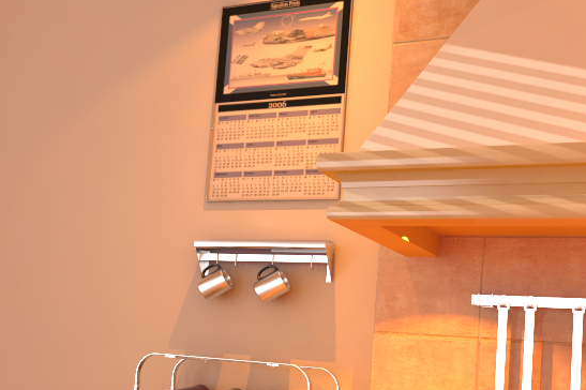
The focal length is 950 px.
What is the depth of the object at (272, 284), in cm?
263.5
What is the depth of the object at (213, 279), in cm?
272.9
